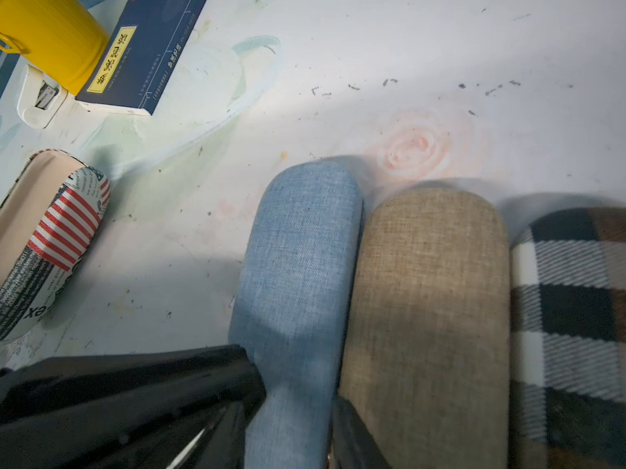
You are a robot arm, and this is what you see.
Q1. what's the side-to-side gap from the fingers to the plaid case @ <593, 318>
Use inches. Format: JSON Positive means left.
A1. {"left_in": -4.2}

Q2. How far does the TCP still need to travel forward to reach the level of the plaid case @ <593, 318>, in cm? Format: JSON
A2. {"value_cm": 1.4}

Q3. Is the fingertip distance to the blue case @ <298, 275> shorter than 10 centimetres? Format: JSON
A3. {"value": true}

